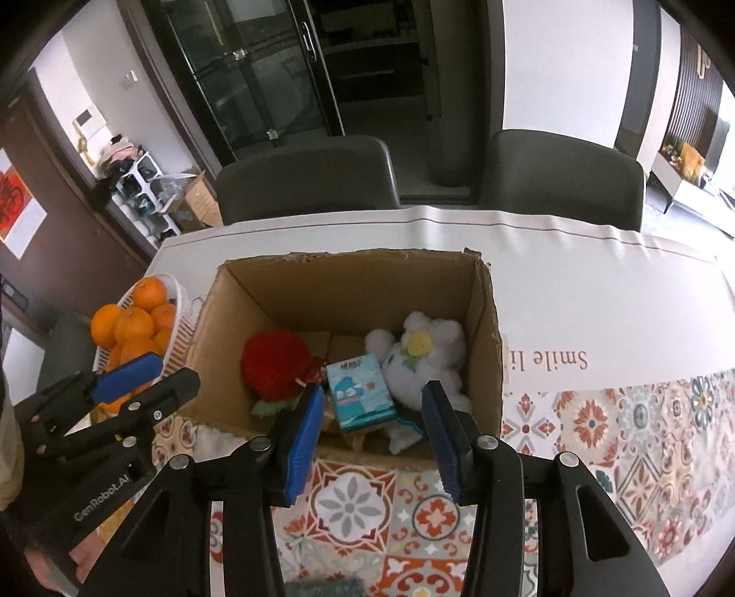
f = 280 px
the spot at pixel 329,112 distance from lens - 107.1 centimetres
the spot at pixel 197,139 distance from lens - 111.0 centimetres
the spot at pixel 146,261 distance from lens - 156.9 centimetres
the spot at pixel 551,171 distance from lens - 38.3 centimetres
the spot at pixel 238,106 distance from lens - 103.1 centimetres
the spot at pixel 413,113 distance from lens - 212.8 centimetres
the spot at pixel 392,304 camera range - 26.7 centimetres
